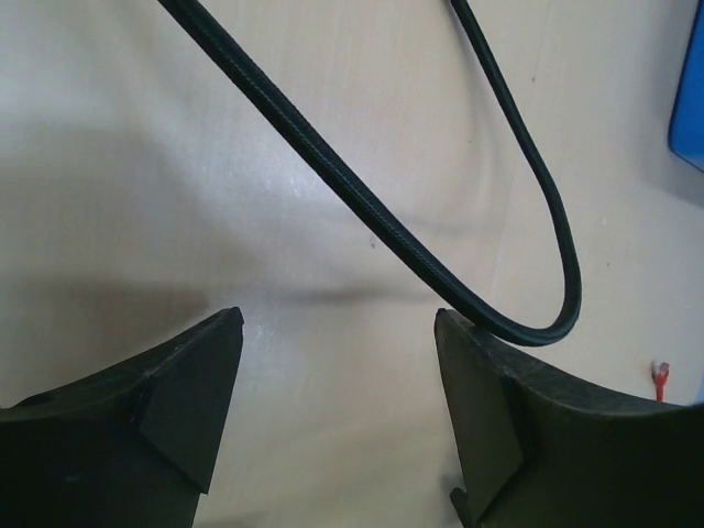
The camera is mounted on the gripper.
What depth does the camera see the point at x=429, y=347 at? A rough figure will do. Around 24cm
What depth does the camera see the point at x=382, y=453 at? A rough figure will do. Around 23cm
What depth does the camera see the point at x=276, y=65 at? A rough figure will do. Around 16cm
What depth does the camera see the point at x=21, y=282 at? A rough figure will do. Around 12cm
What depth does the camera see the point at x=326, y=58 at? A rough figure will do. Around 17cm
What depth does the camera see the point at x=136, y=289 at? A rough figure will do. Around 14cm
